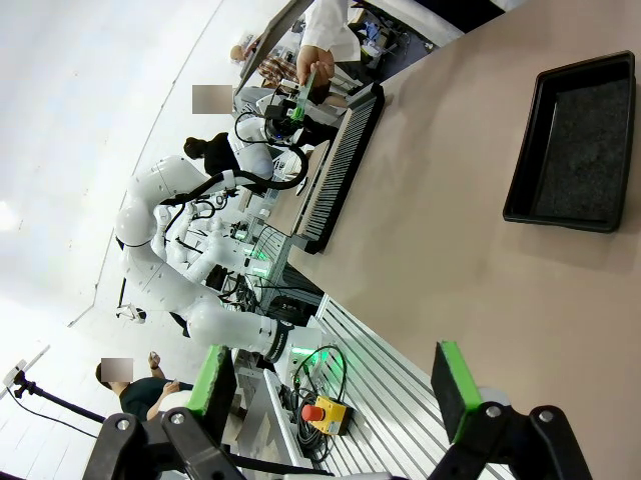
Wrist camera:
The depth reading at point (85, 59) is 384.1 centimeters.
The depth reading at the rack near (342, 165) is 94.2 centimeters.
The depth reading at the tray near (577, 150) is 28.4 centimeters.
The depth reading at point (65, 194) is 421.6 centimeters.
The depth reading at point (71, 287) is 449.9 centimeters.
